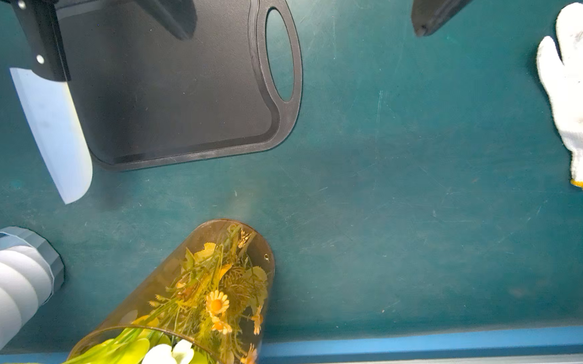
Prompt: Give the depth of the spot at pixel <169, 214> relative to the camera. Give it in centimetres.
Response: 33.9 centimetres

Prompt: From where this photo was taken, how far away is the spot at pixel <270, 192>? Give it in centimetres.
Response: 31.1 centimetres

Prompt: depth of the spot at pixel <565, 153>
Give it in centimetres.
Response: 25.3 centimetres

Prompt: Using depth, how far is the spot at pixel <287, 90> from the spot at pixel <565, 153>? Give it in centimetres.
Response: 34.4 centimetres

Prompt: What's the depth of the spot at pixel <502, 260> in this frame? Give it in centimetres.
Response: 30.5 centimetres

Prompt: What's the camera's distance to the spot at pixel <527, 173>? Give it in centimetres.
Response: 26.5 centimetres

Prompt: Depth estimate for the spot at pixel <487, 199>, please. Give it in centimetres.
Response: 28.1 centimetres

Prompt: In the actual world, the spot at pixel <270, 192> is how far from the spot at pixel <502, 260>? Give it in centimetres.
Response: 33.5 centimetres

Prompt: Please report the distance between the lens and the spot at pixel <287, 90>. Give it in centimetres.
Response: 26.8 centimetres

